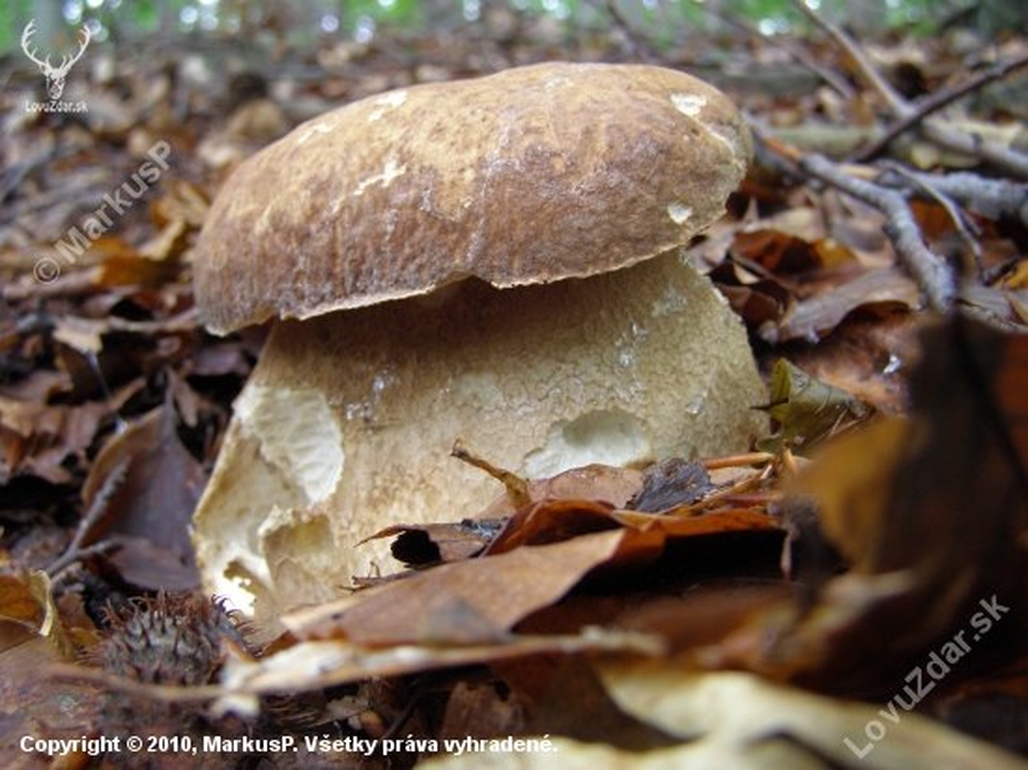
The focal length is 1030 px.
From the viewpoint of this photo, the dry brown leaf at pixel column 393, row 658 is 0.117 meters away.
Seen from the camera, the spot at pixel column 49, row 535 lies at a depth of 0.259 meters.
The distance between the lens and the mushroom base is 0.201 meters.
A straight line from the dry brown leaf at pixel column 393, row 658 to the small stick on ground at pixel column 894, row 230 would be 0.170 meters long.
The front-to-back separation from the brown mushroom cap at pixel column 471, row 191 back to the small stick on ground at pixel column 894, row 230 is 0.064 meters.
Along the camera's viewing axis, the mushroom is 0.200 meters out.
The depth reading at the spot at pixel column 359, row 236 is 0.180 meters.
